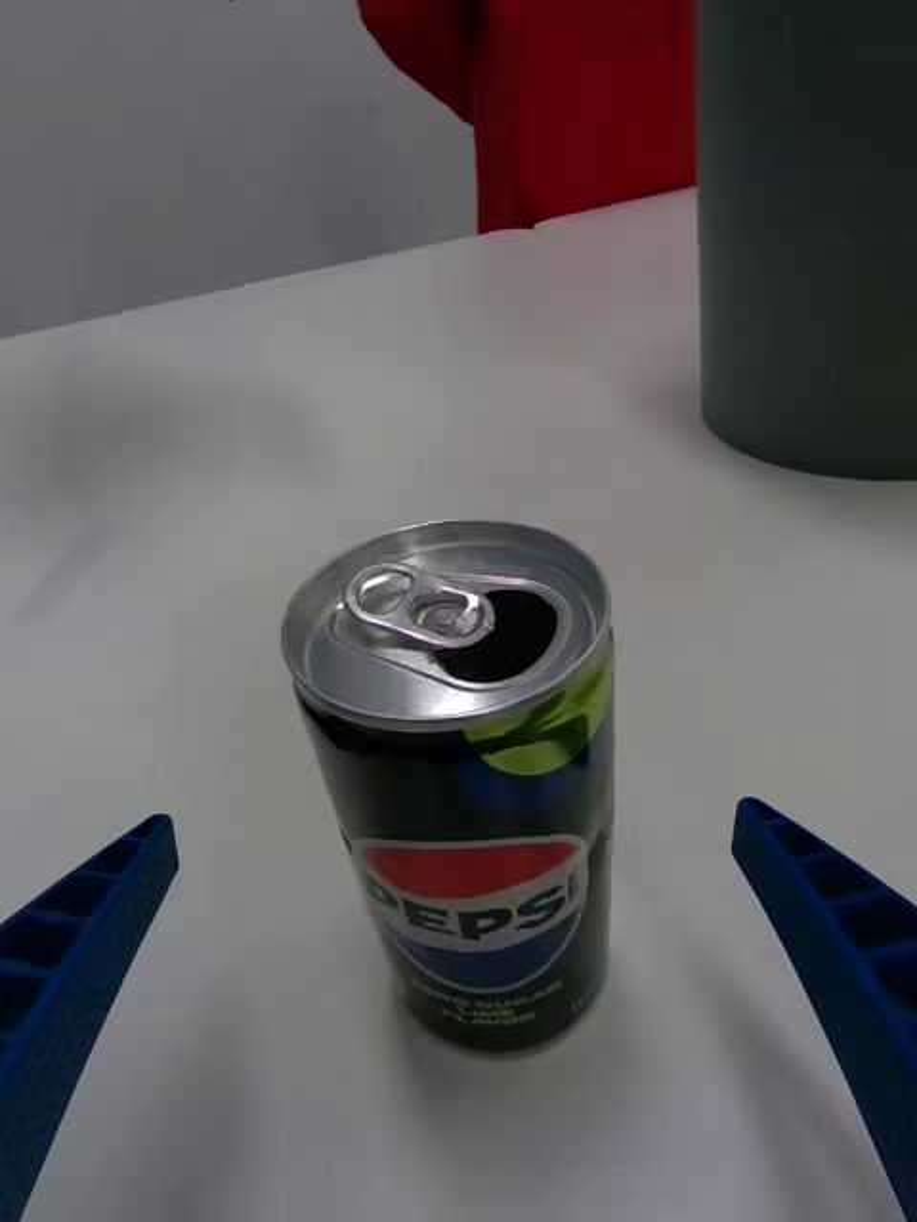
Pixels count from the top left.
depth from camera for the can
No need to be exact. Write numbers in words. ten centimetres
What width must the gripper clear to close on the can? No need to be exact. Write numbers in words. five centimetres
